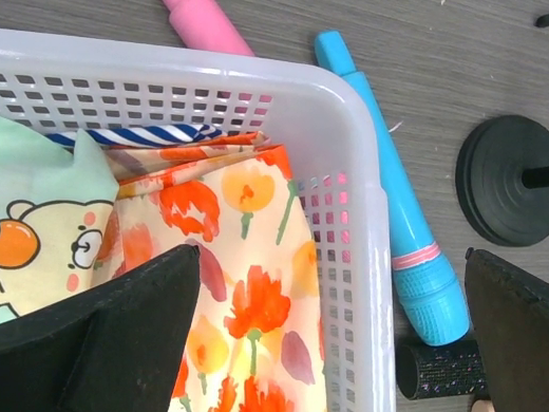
Query: Give me the side offset to the bright blue stick-shaped microphone at pixel <430, 294>, measured from the fingertips.
Options: 6.5 centimeters right | 6.5 centimeters left
Result: 6.5 centimeters right
